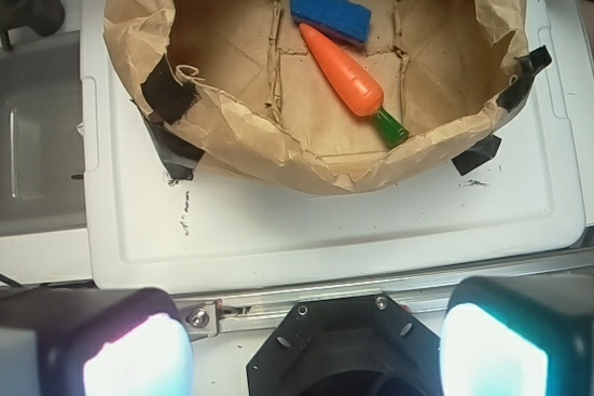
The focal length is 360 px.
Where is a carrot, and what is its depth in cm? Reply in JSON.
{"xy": [343, 73], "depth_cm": 27.7}
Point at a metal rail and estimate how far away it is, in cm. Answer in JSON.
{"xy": [405, 288], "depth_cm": 27.5}
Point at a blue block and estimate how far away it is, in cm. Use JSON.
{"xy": [330, 13], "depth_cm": 28.0}
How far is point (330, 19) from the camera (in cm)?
27.9
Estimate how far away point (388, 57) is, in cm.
29.5
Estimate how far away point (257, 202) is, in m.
0.289
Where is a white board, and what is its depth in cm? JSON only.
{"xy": [330, 224], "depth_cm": 28.5}
